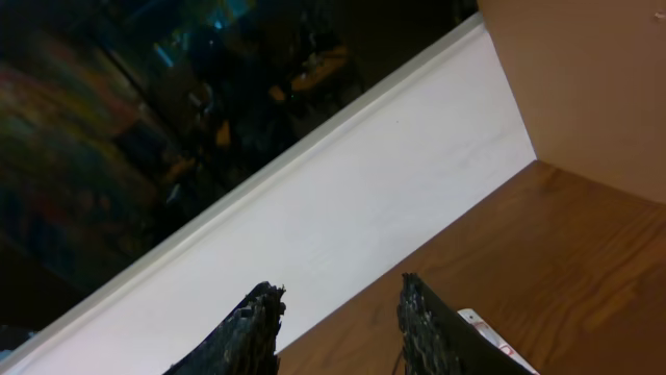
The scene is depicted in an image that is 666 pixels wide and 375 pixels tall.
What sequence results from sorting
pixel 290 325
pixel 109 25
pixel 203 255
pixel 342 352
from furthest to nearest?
pixel 109 25, pixel 290 325, pixel 342 352, pixel 203 255

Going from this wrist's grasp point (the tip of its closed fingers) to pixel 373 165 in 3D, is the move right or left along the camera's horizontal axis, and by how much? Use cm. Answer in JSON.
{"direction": "right", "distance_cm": 9.1}

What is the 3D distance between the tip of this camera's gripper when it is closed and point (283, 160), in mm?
590

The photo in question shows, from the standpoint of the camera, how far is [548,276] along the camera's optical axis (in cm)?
61.7

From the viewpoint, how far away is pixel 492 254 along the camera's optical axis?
71.1cm

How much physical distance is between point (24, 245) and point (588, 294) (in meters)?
2.125

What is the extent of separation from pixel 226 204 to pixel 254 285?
19.0 cm

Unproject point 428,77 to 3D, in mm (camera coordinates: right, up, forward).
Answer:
(198, 218, 679)

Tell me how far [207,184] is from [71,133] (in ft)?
2.020

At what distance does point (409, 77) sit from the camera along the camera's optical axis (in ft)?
2.191

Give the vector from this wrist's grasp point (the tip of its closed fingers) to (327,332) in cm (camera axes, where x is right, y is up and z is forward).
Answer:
(-0.6, -30.5, 68.6)

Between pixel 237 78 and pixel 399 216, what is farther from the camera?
pixel 237 78

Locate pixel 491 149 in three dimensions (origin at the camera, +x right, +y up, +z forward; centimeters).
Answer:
(38.2, 8.6, 79.4)

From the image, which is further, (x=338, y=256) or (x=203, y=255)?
(x=338, y=256)

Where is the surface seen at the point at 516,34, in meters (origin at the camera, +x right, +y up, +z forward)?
(0.339, 0.274, 0.607)

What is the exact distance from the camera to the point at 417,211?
792 mm

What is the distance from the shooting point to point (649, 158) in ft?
1.806

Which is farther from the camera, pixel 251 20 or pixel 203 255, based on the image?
pixel 251 20

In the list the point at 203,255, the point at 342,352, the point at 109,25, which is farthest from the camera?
the point at 109,25

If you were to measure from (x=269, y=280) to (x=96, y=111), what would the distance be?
1284 mm

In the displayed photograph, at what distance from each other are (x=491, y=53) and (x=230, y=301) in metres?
0.757

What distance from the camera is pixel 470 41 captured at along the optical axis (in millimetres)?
672

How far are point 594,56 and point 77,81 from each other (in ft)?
5.733

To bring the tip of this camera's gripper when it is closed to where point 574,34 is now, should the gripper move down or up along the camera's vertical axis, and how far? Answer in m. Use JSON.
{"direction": "up", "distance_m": 0.263}

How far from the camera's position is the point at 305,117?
1.719m

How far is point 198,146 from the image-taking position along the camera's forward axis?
1636 mm

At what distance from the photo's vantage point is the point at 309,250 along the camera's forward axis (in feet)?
2.407
